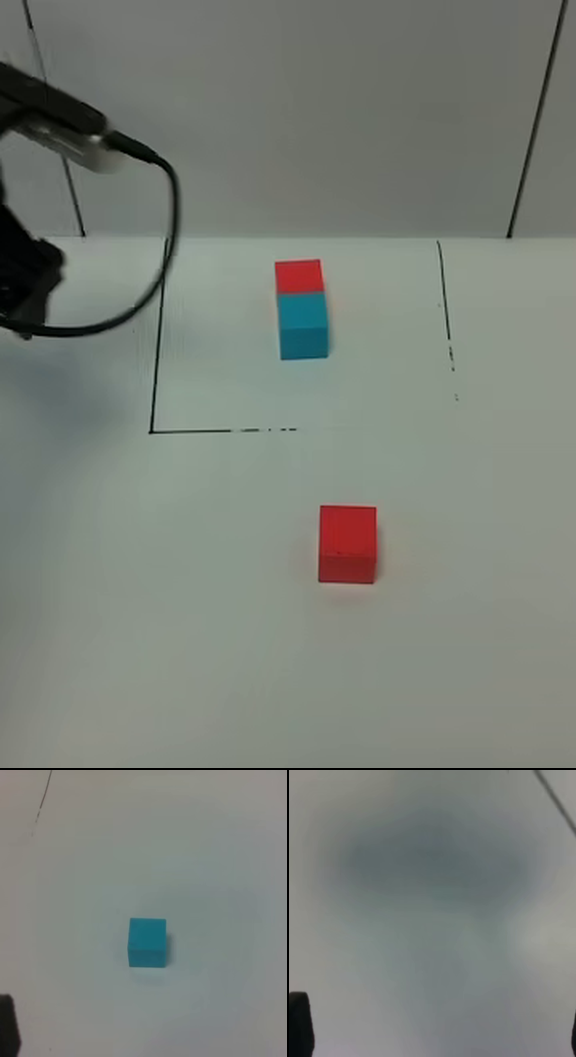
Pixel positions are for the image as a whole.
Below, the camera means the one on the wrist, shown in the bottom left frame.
The real width of the small matte cyan cube near (147, 944) is roughly 4.3 cm.
